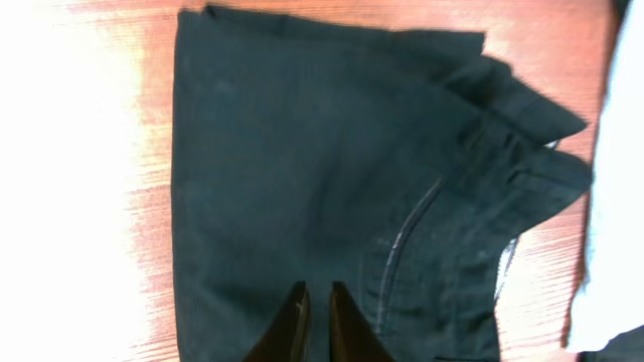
Prompt: I'd like the distance from the camera to the spot at (217, 18).
(a) 6.3cm
(b) 20.5cm
(c) 11.4cm
Response: (b)

Prompt: Let me know the depth of the spot at (404, 197).
(a) 37.6cm
(b) 25.7cm
Response: (b)

Prompt: Relative to the camera, is the spot at (115, 159) nearer than the spot at (615, 105)?
(a) No
(b) Yes
Response: (b)

Prompt: Which is farther out, the spot at (121, 346) or the spot at (609, 80)?
(a) the spot at (121, 346)
(b) the spot at (609, 80)
Response: (b)

Prompt: Let me check the distance from the spot at (404, 197) to the spot at (115, 159).
(a) 20.5cm
(b) 3.3cm
(c) 6.1cm
(d) 11.2cm
Response: (a)

Prompt: Estimate the distance from the camera to the spot at (225, 203).
(a) 22.1cm
(b) 31.3cm
Response: (a)

